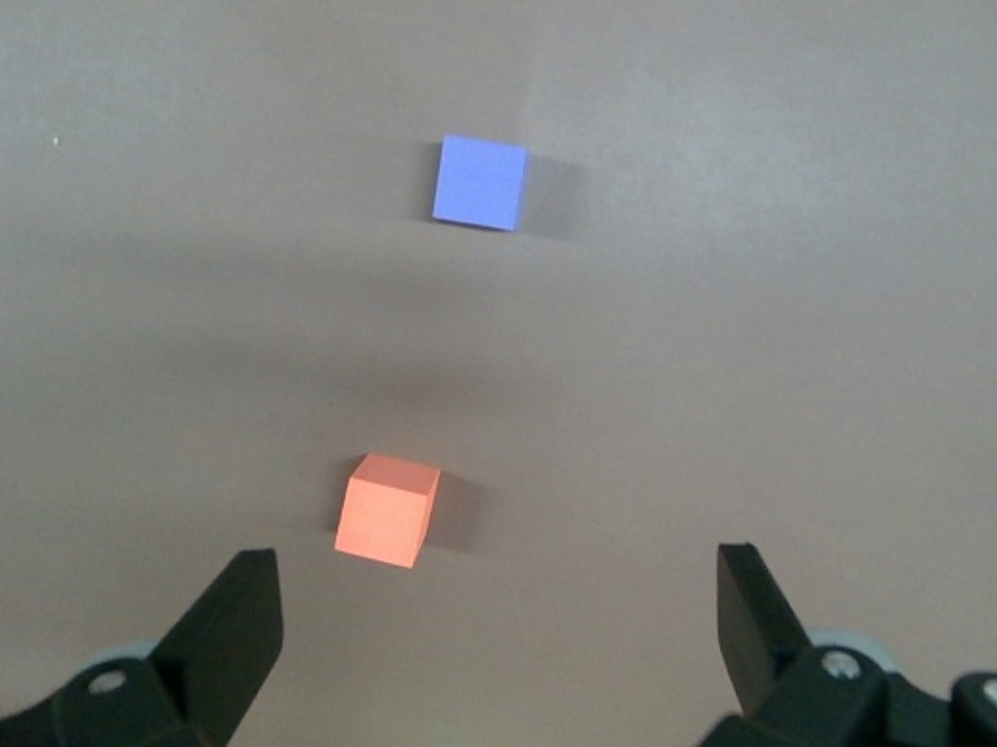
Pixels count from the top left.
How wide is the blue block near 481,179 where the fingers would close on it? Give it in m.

Probably around 0.059 m.

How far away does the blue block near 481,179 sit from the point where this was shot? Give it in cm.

The depth is 53.5 cm.

